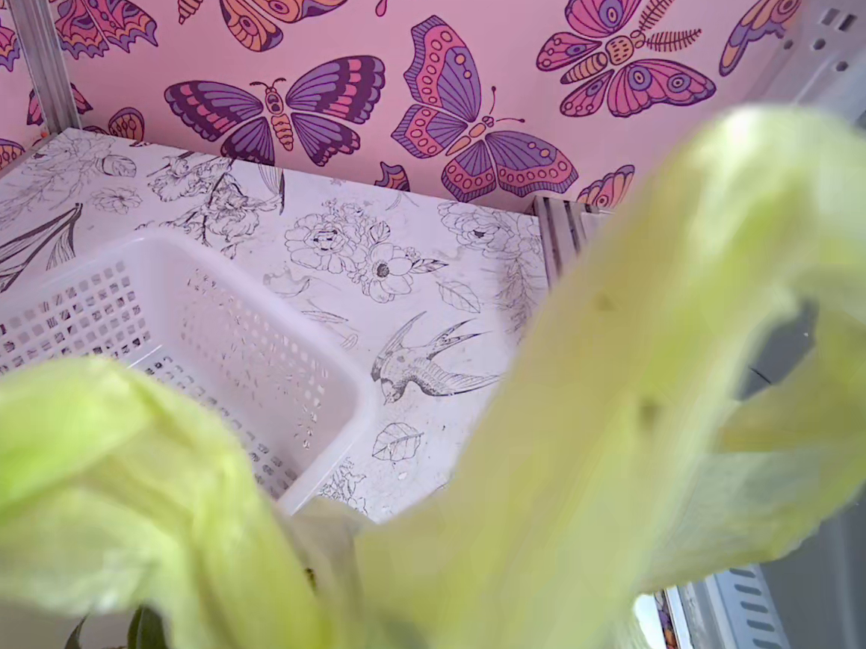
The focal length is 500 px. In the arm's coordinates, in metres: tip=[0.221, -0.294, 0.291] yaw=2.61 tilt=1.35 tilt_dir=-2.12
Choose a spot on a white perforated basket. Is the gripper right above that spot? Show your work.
White perforated basket: pixel (214, 314)
Where the gripper would land: below the image
Error right in the image ~ -0.117 m
Error up in the image ~ 0.271 m
Image right, in the arm's axes = (cos(yaw), sin(yaw)) = (cos(2.61), sin(2.61)) = (-0.862, 0.507)
Image up, in the arm's axes = (-sin(yaw), cos(yaw)) = (-0.507, -0.862)
Move = error right * image right + error up * image up = -0.117 * (-0.862, 0.507) + 0.271 * (-0.507, -0.862) = (-0.037, -0.293) m
Target = tip + move = (0.221, -0.294) + (-0.037, -0.293) = (0.184, -0.587) m
Length of the move = sqrt((-0.037)**2 + (-0.293)**2) = 0.295 m
Lined up (within 0.02 m)? 0.295 >= 0.02, so no
